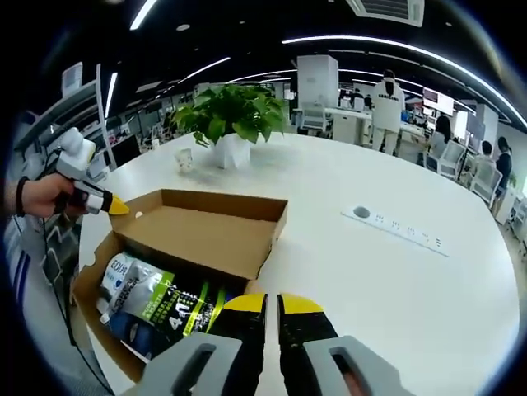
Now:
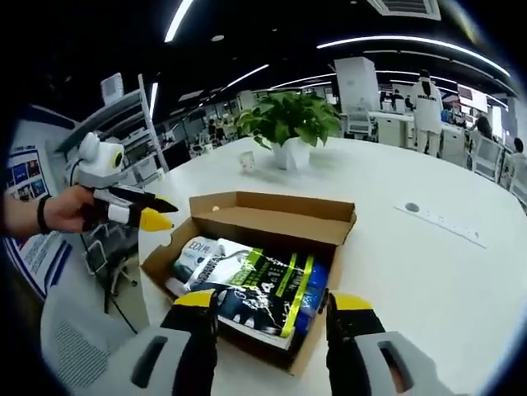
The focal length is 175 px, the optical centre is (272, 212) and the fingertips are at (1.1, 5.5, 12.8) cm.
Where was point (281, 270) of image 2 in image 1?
[190, 302]
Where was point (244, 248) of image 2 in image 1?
[157, 272]
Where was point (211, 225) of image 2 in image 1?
[128, 242]
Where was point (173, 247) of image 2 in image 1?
[97, 267]
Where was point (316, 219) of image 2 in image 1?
[243, 221]
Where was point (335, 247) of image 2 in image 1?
[247, 282]
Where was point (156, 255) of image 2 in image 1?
[82, 276]
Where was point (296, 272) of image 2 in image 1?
[206, 307]
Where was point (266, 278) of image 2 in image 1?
[174, 312]
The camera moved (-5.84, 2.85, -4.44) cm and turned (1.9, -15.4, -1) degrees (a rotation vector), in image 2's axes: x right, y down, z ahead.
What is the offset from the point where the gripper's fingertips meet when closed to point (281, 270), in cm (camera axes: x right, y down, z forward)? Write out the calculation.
Same point in image 1: (190, 302)
Lens distortion: too large to triangulate
Depth by eye ≈ 21.6 cm
Right of the camera ≈ 1.1 cm
Down from the camera ≈ 7.4 cm
Offset = (right, down, depth) - fingertips = (1.1, 7.4, 21.6) - (1.1, 5.5, 12.8) = (0.0, 1.9, 8.8) cm
Between the fingers? no
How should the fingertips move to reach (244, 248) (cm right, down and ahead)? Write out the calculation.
Same point in image 1: (157, 272)
Lens distortion: too large to triangulate
Depth by eye ≈ 26.1 cm
Right of the camera = (x - centre x) * depth / focal length = (244 - 272) * 26.1 / 175 = -4.2 cm
Down from the camera = (y - centre y) * depth / focal length = (248 - 212) * 26.1 / 175 = 5.4 cm
Offset = (right, down, depth) - fingertips = (-4.2, 5.4, 26.1) - (1.1, 5.5, 12.8) = (-5.3, -0.1, 13.3) cm
Between the fingers? no
